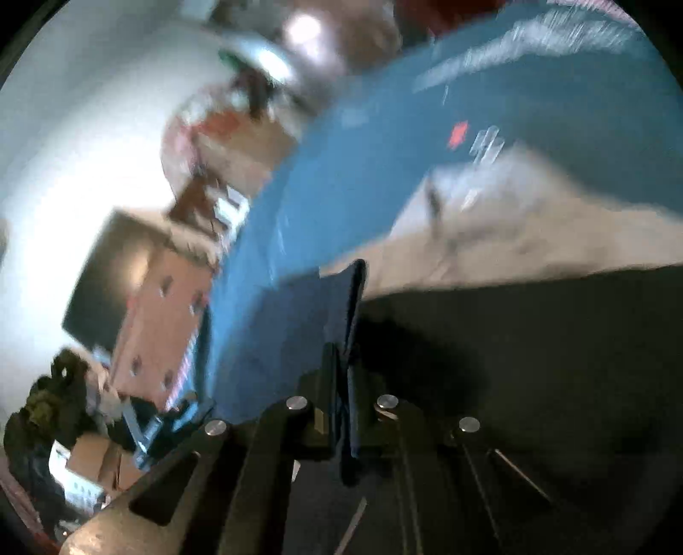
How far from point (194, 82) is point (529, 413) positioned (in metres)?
2.754

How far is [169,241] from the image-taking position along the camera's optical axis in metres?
1.342

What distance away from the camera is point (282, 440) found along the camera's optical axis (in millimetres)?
65

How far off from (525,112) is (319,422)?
0.383 metres

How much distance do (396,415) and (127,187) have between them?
210.5cm

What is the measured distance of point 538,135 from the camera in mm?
188

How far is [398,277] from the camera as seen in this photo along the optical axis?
0.248m

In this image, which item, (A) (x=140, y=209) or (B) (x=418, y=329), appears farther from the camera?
(A) (x=140, y=209)

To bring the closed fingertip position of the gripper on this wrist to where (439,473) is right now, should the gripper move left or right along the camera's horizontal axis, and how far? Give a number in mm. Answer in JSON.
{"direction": "right", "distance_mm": 25}

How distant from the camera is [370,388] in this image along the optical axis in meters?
0.093

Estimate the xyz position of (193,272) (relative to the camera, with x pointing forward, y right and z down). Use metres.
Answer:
(1.234, -0.758, -0.067)

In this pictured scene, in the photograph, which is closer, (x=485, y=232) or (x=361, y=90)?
(x=485, y=232)

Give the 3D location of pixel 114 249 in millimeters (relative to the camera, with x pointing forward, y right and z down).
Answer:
(1194, -1405, -226)

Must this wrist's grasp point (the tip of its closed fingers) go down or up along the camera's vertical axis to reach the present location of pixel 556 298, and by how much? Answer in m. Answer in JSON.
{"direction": "up", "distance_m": 0.028}

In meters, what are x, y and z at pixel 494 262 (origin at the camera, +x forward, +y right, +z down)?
(0.181, 0.125, -0.018)

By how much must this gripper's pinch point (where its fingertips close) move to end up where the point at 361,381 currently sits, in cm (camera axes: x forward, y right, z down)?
(-3.2, 0.8, 0.1)

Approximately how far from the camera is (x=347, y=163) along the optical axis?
488mm

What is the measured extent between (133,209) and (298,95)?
5.195 feet

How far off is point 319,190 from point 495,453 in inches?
21.21

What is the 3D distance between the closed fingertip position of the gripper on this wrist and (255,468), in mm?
80

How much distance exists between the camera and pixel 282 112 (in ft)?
5.427

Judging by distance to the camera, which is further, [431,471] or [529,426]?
[529,426]

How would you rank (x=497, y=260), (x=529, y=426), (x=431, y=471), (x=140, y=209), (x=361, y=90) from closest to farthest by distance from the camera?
(x=431, y=471) → (x=529, y=426) → (x=497, y=260) → (x=361, y=90) → (x=140, y=209)

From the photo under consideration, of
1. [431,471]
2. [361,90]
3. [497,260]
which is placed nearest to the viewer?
[431,471]

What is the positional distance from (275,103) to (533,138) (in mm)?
2041

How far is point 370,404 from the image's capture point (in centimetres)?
8.4

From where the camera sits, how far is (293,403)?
0.083 metres
